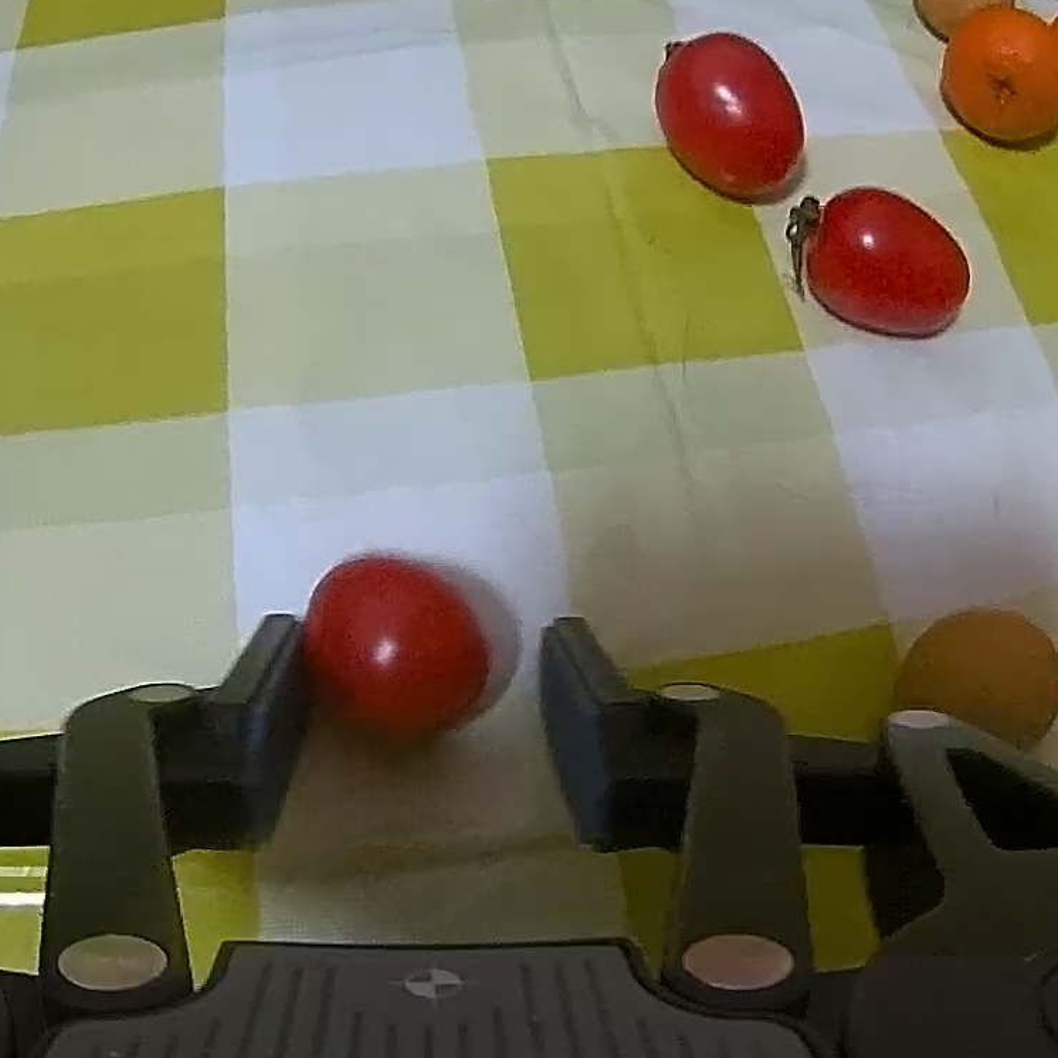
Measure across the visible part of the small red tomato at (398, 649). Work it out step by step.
Actual span ≈ 2.8 cm
Edge pixels: (370, 555), (425, 738)
Span in pixels = √((425 − 370)² + (738 − 555)²) = 191 px
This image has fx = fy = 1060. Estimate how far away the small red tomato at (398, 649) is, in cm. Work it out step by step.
Depth = focal length × actual span ÷ span in pixels = 1060 × 2.8 ÷ 191 = 15.5 cm
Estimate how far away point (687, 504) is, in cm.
18.6
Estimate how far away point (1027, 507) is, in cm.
18.3
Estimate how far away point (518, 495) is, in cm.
18.7
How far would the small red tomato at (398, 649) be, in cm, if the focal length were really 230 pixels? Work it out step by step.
Depth = focal length × actual span ÷ span in pixels = 230 × 2.8 ÷ 191 = 3.4 cm
